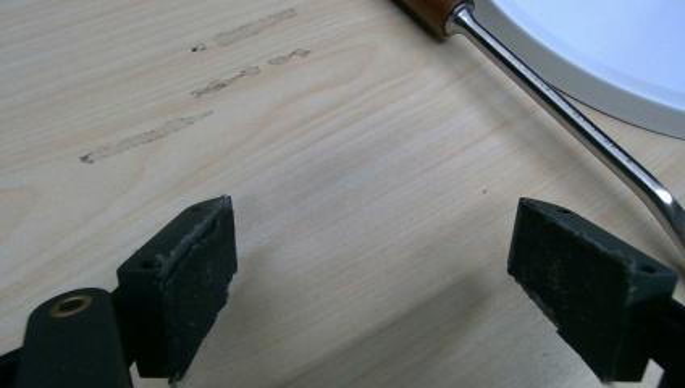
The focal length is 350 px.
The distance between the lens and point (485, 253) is 11.2 centimeters.
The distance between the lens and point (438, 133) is 13.2 centimeters.
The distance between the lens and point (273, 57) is 14.7 centimeters.
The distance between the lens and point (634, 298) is 6.1 centimeters.
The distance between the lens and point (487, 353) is 9.9 centimeters.
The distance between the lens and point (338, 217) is 11.6 centimeters.
